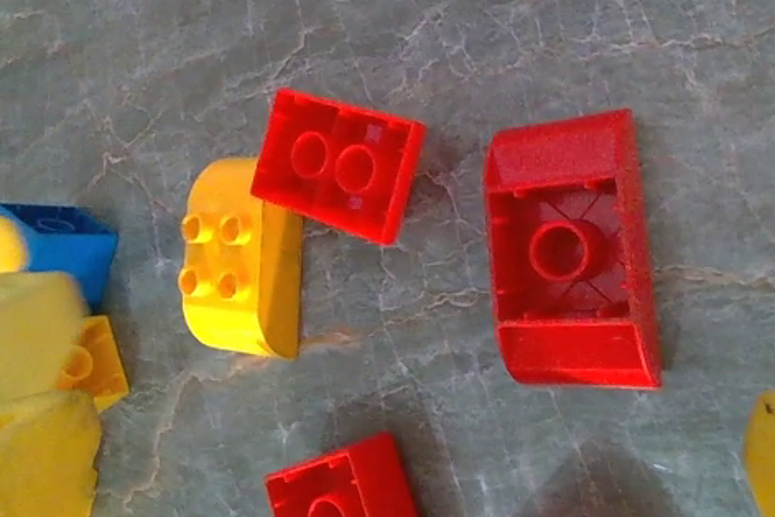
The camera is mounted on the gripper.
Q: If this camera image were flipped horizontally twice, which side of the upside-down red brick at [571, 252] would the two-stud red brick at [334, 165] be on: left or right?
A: left
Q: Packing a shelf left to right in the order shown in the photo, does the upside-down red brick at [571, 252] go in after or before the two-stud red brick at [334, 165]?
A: after
